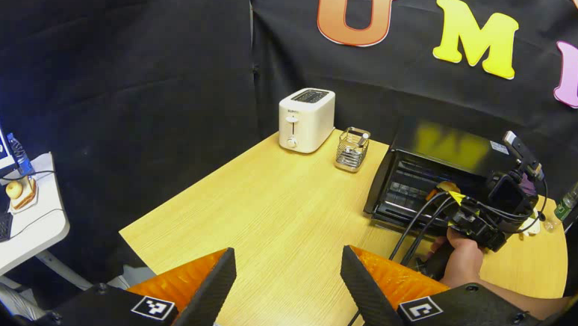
Need the closer of the toaster seen at [306, 119] and pixel [160, 228] to the camera. pixel [160, 228]
what is distance of pixel [107, 142] to the camera
(Unit: inches) 24.1
What distance is there between the toaster seen at [306, 119] and pixel [107, 142] in inches? 25.2
Can you tell how far pixel [183, 223] is from the camera in inches? 17.3
How far into the scene is pixel [215, 158], counting from the camera in inches? 38.7
